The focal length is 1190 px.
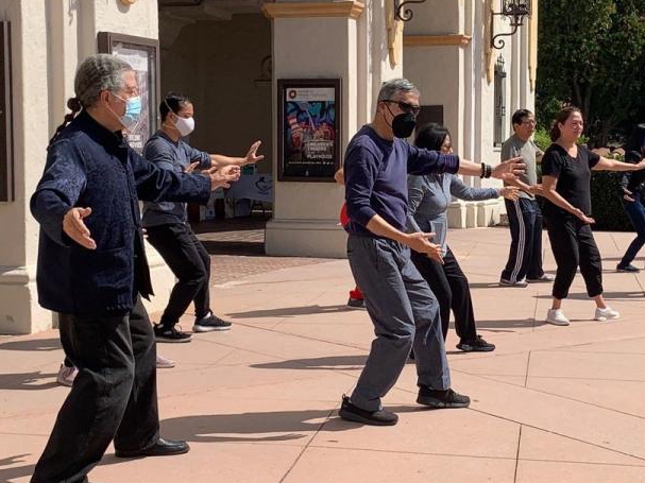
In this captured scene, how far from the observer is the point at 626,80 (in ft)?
119

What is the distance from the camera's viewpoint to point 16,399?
6.47 meters

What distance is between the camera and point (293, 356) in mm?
7772

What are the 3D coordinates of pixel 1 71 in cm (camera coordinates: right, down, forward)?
(-223, -119, 843)

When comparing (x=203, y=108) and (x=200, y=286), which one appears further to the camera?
(x=203, y=108)

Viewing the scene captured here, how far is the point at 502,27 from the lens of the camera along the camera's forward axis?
20.9m

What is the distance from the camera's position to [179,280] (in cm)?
804

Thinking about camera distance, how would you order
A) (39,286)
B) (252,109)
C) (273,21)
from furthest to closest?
(252,109)
(273,21)
(39,286)

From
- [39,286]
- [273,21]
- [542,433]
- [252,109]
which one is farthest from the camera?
[252,109]

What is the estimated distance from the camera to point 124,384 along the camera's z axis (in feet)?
15.5

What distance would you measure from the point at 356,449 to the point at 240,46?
18172mm

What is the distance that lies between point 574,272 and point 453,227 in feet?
29.5

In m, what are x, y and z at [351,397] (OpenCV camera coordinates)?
(0.14, 0.77, 5.90)

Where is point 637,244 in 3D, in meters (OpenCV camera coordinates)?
(3.28, 0.03, 12.29)

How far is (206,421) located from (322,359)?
5.94ft

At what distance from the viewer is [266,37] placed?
890 inches

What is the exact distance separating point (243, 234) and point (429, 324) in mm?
11054

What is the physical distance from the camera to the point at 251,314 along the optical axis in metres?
9.54

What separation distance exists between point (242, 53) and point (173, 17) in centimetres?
165

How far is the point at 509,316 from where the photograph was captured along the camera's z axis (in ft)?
31.0

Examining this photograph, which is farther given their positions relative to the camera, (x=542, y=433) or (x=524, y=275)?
(x=524, y=275)

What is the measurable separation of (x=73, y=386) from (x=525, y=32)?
20.1 m

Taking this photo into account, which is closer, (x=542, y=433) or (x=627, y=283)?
(x=542, y=433)
